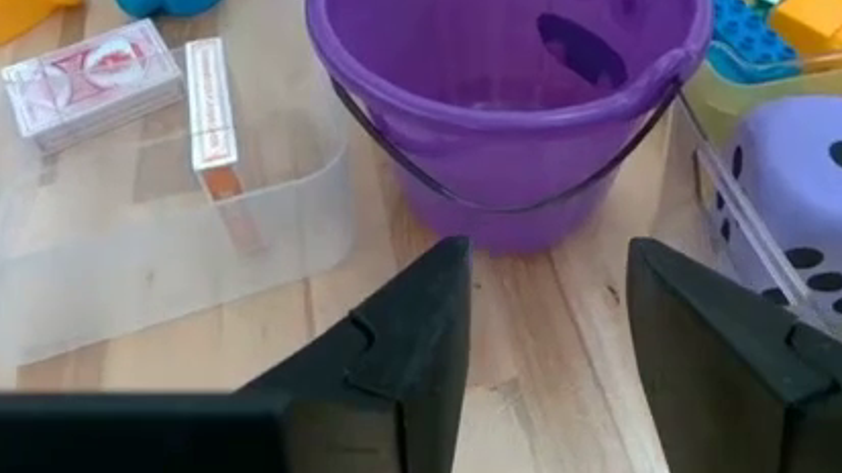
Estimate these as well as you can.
the blue brick at (741, 31) horizontal offset from tool tip = 0.139 m to the right
the red-and-white card pack at (84, 88) lateral side = Left
tool tip to the blue brick at (741, 31) along axis = 0.299 m
depth of the red-and-white card pack at (84, 88) = 0.394 m
